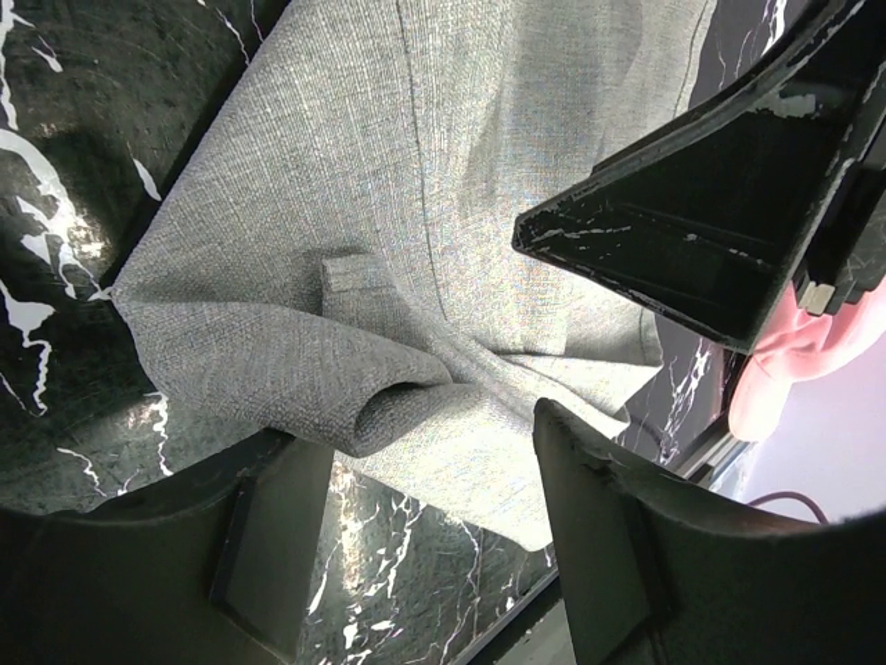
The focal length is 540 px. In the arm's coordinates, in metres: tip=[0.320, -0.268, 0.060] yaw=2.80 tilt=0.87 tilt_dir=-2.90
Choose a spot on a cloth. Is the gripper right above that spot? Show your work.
Cloth: pixel (324, 287)
Spot straight below the gripper: (431, 404)
Offset right in the picture ~ -0.004 m
Offset up in the picture ~ 0.024 m
Picture right, in the arm's axes = (cos(yaw), sin(yaw)) = (cos(2.80), sin(2.80)) = (-0.942, 0.335)
Picture up, in the arm's axes = (-sin(yaw), cos(yaw)) = (-0.335, -0.942)
Move = offset right * picture right + offset up * picture up = -0.004 * (-0.942, 0.335) + 0.024 * (-0.335, -0.942) = (-0.004, -0.024) m
Target = tip + move = (0.320, -0.268) + (-0.004, -0.024) = (0.316, -0.292) m
Length of the move = sqrt((-0.004)**2 + (-0.024)**2) = 0.024 m
Lined up (within 0.02 m)? 0.024 >= 0.02, so no
